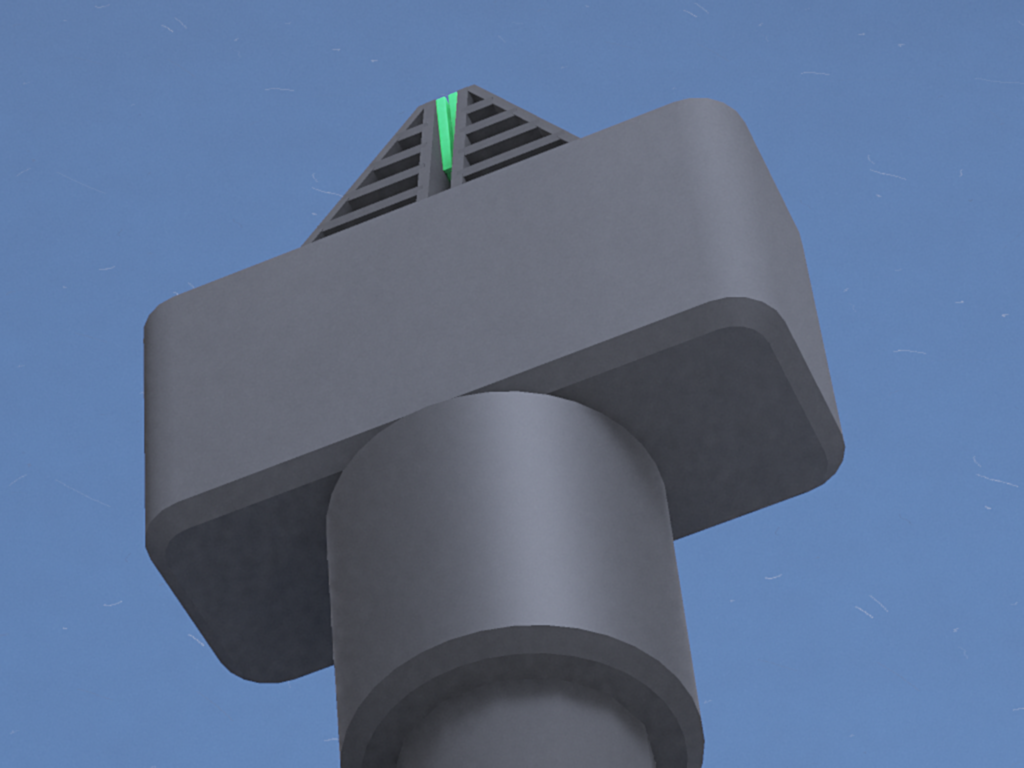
Seen from the camera, the spot at x=635, y=726 lies at a depth of 616 mm.
Looking through the camera, the spot at x=519, y=633 is about 607 mm away.
Along the optical axis, the spot at x=140, y=412 is offset behind the spot at x=322, y=451 by 1691 mm.
Relative to the camera, the spot at x=118, y=23 sits at a depth of 2777 mm.
A string stretched from the spot at x=140, y=412 to the spot at x=118, y=23 would measure 503 mm.
Measured from the camera, the spot at x=537, y=379 is 655 mm away.
In this image, the depth of the spot at x=171, y=724 is roughly 2096 mm.
A string stretched from the spot at x=171, y=724 to the spot at x=635, y=726 would measure 1499 mm.
